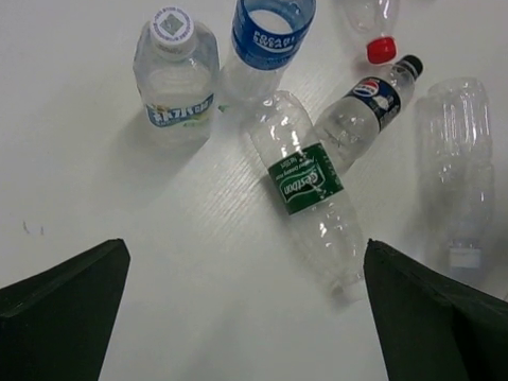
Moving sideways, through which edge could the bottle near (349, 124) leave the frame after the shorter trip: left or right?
Right.

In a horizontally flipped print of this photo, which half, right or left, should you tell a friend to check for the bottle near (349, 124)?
Left.

